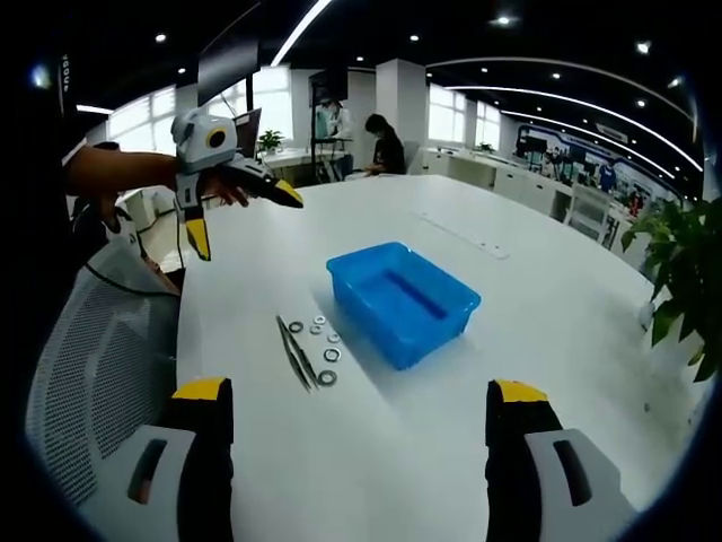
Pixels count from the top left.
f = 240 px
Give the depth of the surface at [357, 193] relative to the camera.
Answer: Somewhere near 80.2cm.
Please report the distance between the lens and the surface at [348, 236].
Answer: Estimated at 50.1cm.
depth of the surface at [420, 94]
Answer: Around 343.2cm.
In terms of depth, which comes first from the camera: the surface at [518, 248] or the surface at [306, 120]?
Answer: The surface at [518, 248] is nearer the lens.
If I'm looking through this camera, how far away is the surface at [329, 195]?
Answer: It's roughly 78.0cm from the lens.
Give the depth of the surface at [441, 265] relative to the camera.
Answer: That's 40.7cm.
